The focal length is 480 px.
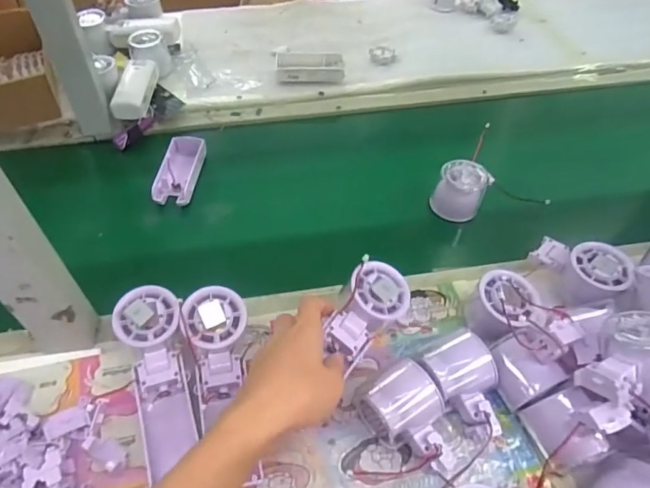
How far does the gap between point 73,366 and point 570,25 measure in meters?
0.95

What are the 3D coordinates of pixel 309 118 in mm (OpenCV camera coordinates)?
(-25, -185, 705)

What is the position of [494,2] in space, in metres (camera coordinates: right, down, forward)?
(0.312, -0.447, 0.908)

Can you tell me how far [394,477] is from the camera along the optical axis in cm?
40.7

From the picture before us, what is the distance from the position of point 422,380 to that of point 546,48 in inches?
27.20

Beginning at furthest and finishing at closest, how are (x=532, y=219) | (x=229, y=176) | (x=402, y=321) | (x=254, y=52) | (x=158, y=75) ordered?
(x=532, y=219), (x=254, y=52), (x=158, y=75), (x=229, y=176), (x=402, y=321)

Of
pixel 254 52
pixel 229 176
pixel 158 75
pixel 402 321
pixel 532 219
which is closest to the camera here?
pixel 402 321

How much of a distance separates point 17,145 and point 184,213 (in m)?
0.27

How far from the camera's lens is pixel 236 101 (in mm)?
713

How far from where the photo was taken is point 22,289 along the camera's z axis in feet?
1.18

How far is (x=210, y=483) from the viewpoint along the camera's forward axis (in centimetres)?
27.5

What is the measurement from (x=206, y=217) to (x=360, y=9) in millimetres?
561

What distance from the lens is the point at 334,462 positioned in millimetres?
409

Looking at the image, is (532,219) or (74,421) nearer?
(74,421)

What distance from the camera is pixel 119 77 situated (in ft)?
2.18

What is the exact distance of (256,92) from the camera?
2.374 ft

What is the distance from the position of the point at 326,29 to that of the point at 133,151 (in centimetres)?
41.9

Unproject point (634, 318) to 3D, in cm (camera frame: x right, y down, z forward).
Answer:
(25.0, 6.1, 40.5)

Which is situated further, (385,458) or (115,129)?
(115,129)

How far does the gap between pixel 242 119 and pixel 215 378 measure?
0.42m

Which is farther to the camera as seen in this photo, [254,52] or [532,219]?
[532,219]

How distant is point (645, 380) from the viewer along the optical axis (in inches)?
14.81

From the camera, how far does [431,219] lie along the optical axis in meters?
0.62
